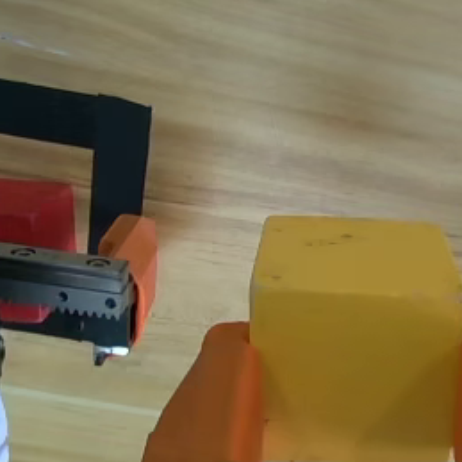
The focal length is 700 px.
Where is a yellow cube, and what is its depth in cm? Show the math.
Pixel: (355, 298)
Edge pixels: (249, 337), (458, 346)
Span in the image = √((458 − 249)² + (346 − 337)²) = 209 px
Real span ≈ 4.0 cm
Distance from the camera = focal length × real span ÷ span in the image = 700 × 4.0 ÷ 209 = 13.4 cm
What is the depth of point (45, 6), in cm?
23.9
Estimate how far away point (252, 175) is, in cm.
26.4
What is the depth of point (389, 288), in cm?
13.1
